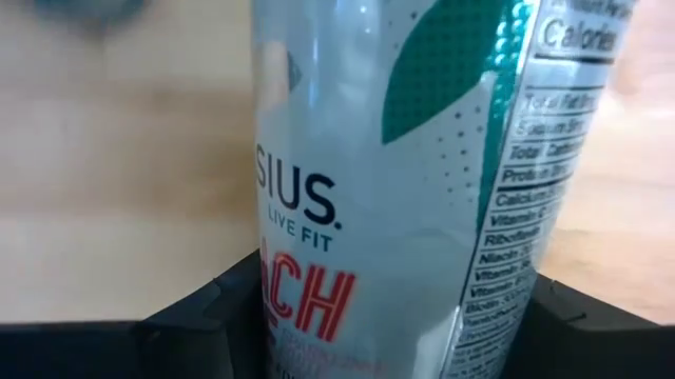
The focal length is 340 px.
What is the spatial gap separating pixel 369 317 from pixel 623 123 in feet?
0.444

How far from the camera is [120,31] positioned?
10.4 centimetres

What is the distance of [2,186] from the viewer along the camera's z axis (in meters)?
0.112

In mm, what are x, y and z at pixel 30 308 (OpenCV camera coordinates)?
(-112, 42, 123)

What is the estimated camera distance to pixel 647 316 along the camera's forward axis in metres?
0.148

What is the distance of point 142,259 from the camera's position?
122 mm

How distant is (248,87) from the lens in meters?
0.112

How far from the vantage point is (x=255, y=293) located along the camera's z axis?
0.073m

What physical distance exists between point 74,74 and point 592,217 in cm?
19.2

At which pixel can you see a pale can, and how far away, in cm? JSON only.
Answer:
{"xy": [401, 190], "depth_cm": 4.3}

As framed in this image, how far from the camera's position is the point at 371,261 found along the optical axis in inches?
1.85

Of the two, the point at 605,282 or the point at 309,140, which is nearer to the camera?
the point at 309,140

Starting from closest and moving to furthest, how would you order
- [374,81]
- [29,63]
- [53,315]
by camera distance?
[374,81] < [29,63] < [53,315]

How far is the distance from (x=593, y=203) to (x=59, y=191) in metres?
0.195

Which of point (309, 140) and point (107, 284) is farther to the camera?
point (107, 284)

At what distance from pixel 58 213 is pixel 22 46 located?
0.173 ft

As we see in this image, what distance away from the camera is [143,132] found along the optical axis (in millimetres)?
112

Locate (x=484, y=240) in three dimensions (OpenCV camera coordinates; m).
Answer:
(0.020, 0.007, 0.047)
